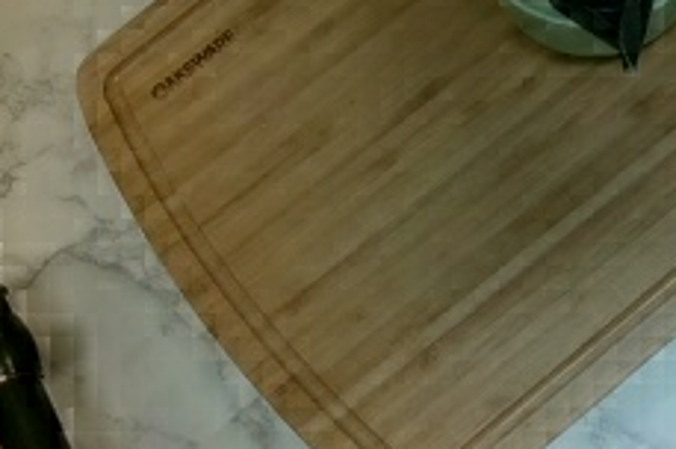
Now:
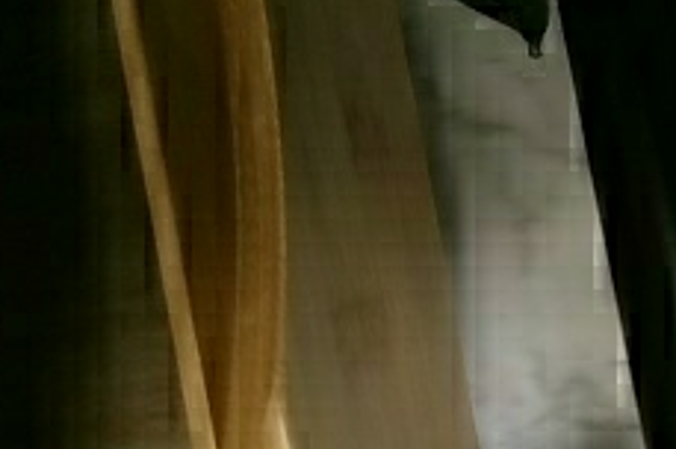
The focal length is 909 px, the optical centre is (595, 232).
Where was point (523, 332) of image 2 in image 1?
out of view
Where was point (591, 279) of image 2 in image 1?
out of view
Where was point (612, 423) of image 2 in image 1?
out of view
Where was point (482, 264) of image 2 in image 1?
out of view
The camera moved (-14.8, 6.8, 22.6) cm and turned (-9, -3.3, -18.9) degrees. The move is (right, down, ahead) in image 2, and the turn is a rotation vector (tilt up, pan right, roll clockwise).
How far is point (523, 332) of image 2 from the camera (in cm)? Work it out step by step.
Match in image 1: out of view, so can't triangulate
Estimated depth ≈ 22.7 cm
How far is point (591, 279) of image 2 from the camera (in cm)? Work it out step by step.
Match in image 1: out of view, so can't triangulate
Estimated depth ≈ 22.6 cm
